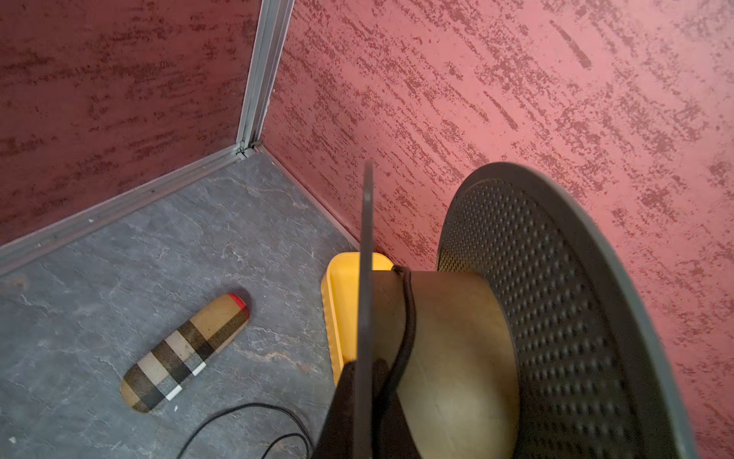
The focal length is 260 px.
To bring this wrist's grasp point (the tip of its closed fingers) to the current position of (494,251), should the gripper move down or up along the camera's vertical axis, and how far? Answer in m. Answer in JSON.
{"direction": "up", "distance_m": 0.041}

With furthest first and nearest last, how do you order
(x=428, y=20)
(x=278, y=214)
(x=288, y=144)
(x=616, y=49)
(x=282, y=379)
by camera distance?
1. (x=288, y=144)
2. (x=278, y=214)
3. (x=282, y=379)
4. (x=428, y=20)
5. (x=616, y=49)

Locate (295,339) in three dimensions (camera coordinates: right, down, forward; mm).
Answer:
(-118, 180, 446)

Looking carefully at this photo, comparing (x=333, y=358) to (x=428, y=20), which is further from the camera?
(x=333, y=358)

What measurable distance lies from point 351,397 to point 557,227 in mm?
81

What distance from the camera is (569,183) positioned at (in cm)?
35.0

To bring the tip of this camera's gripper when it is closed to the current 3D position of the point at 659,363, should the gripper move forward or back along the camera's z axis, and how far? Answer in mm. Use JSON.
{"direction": "back", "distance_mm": 39}

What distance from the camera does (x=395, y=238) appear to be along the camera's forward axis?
0.568 meters

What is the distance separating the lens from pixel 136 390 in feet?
0.990

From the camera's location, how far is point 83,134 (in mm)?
336

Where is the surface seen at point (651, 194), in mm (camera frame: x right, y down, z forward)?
(349, -38, 312)

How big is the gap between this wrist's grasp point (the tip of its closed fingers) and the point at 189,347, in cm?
35.0

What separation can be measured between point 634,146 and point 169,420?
2.112 ft

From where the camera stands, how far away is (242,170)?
54.7cm

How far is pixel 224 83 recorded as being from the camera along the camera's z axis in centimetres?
46.5

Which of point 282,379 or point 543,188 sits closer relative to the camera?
point 543,188

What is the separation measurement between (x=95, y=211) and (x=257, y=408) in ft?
1.294

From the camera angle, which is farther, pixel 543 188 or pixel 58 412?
pixel 58 412

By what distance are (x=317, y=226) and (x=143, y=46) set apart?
37.3cm

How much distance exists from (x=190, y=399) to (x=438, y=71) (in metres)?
0.538

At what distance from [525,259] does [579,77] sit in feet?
1.047

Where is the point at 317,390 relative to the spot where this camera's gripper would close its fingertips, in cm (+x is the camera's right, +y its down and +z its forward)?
(-7.6, 20.1, 33.3)

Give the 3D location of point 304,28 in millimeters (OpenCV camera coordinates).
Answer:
(-100, -310, 431)

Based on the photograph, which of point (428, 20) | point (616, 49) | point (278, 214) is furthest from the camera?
point (278, 214)

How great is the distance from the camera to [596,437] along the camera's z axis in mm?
67

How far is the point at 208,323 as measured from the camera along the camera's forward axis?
0.363 metres

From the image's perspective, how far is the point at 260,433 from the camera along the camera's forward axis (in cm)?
36.6
